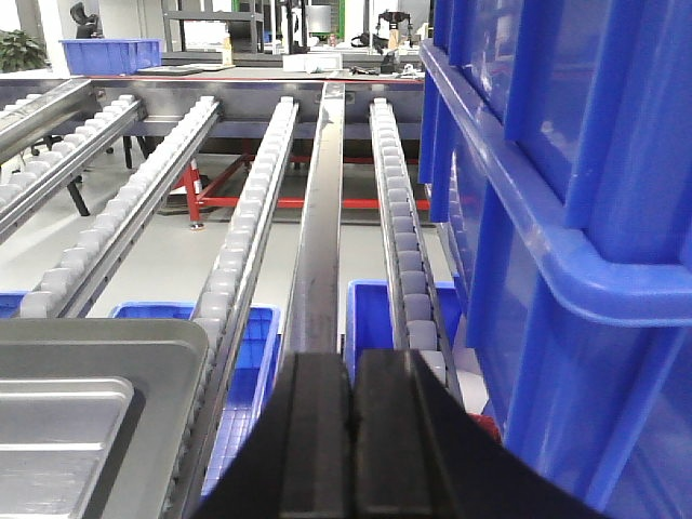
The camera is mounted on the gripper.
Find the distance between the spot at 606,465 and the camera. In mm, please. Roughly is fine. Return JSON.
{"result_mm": 232}
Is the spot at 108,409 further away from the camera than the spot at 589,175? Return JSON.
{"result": true}
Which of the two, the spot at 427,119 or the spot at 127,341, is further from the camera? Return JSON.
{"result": "spot at 427,119"}
